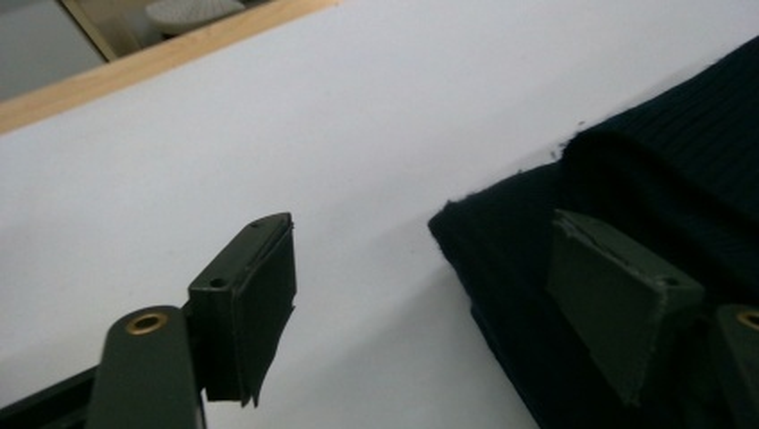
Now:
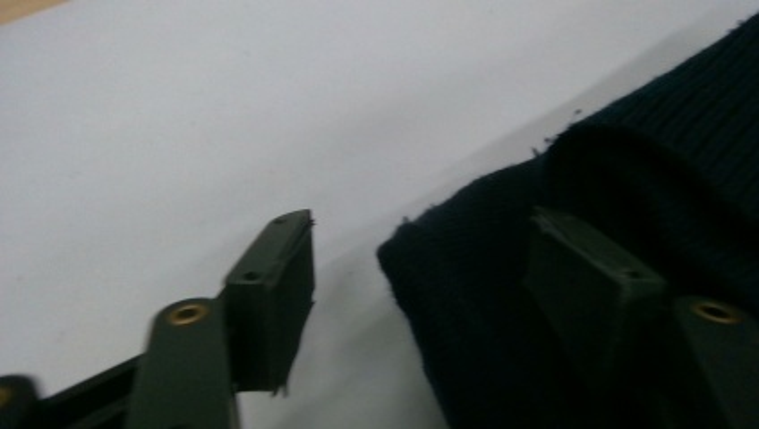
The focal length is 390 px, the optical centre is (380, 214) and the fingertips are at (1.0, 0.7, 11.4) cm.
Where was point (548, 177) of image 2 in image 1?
[565, 181]
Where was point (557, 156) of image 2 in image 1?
[569, 158]
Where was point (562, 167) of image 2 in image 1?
[575, 170]
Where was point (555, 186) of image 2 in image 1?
[572, 189]
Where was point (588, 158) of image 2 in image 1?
[595, 159]
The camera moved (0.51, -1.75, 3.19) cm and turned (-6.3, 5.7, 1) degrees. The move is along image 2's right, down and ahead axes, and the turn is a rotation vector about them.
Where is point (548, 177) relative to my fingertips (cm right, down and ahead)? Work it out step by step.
Match in image 1: (565, 181)
Lens distortion: small
Corrected for the turn = (565, 181) rotated by (6.3, -5.7, -1) degrees = (521, 137)
Disparity in y = 137 - 177 = -40 px
Pixels from centre = 137 - 214 = -77 px
Depth = (focal length * move down - pixels from centre * move ahead) / disparity = (390 * (-1.75) - (-77) * 3.19) / (-40) = (-682.5 - (-245.63)) / (-40) = -436.87 / (-40) = 10.9 cm
Right of the camera = (x - centre x) * depth / focal length = (548 - 380) * 10.9 / 390 = 4.7 cm
Down from the camera = (y - centre y) * depth / focal length = (177 - 214) * 10.9 / 390 = -1.0 cm
From the fingertips = (right, down, depth) - fingertips = (4.7, -1.0, 10.9) - (1.0, 0.7, 11.4) = (3.7, -1.7, -0.5) cm
If I closed now, would that point be between the fingertips? no
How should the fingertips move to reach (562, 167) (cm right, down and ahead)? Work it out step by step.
Match in image 1: (575, 170)
Lens distortion: small
Corrected for the turn = (575, 170) rotated by (6.3, -5.7, -1) degrees = (531, 126)
Disparity in y = 126 - 167 = -41 px
Pixels from centre = 126 - 214 = -88 px
Depth = (focal length * move down - pixels from centre * move ahead) / disparity = (390 * (-1.75) - (-88) * 3.19) / (-41) = (-682.5 - (-280.72)) / (-41) = -401.78 / (-41) = 9.8 cm
Right of the camera = (x - centre x) * depth / focal length = (562 - 380) * 9.8 / 390 = 4.6 cm
Down from the camera = (y - centre y) * depth / focal length = (167 - 214) * 9.8 / 390 = -1.2 cm
From the fingertips = (right, down, depth) - fingertips = (4.6, -1.2, 9.8) - (1.0, 0.7, 11.4) = (3.6, -1.9, -1.6) cm
If I closed now, would that point be between the fingertips? no
